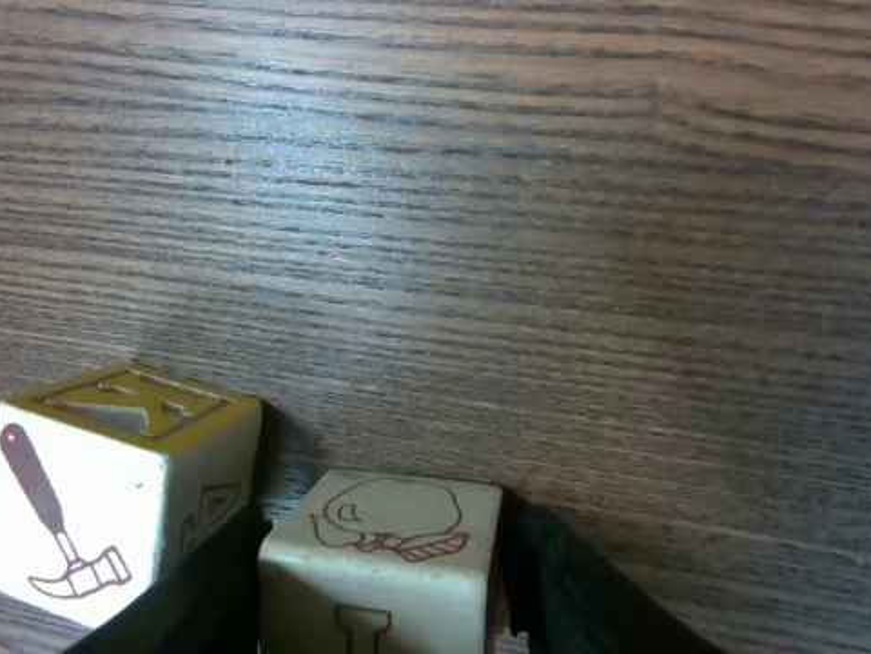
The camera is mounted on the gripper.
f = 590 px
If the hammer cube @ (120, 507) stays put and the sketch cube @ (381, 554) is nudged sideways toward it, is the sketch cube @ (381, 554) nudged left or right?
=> Left.
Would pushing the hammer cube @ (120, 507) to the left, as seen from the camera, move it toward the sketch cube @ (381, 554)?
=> No.
